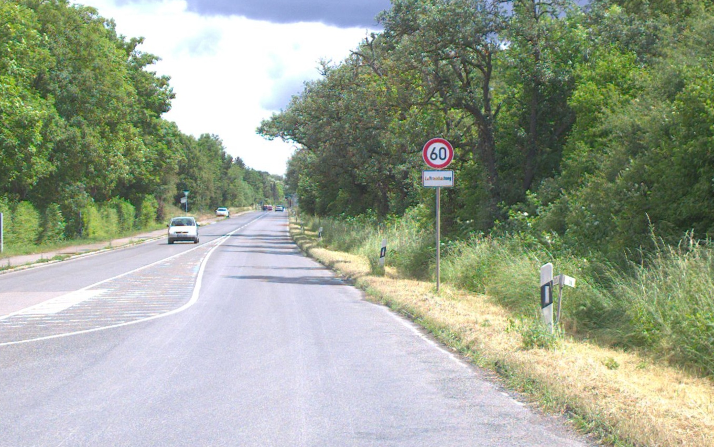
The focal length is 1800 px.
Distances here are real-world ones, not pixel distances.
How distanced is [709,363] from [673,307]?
2858 mm

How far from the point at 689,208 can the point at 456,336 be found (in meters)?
6.90

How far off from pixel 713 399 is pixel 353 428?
3.14 metres

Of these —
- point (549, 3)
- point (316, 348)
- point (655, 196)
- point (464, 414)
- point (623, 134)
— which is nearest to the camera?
point (464, 414)

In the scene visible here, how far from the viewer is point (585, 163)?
39.1m

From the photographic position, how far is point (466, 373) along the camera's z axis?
59.7 ft

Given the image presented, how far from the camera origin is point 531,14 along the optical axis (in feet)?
146

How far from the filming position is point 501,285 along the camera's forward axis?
3496 centimetres

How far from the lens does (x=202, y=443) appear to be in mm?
12285

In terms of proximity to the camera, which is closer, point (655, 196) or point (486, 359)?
point (486, 359)

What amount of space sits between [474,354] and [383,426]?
7.20 m

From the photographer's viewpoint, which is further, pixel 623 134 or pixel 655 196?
pixel 623 134

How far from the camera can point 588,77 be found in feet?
147

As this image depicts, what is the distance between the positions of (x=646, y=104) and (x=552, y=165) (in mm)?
7879

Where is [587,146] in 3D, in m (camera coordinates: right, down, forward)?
(4.89, -1.62, 38.21)

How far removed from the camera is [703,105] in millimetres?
28150

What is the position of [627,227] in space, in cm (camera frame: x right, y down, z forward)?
(478, 7, 3190)

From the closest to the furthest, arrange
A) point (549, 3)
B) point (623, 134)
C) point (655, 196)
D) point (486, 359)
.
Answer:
point (486, 359) → point (655, 196) → point (623, 134) → point (549, 3)

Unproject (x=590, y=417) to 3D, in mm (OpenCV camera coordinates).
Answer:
(1783, 1470, 13743)

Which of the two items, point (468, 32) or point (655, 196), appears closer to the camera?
point (655, 196)

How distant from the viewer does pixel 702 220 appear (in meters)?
28.6

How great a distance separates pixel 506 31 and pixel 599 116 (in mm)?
6728

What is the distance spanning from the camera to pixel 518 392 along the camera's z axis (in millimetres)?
16471
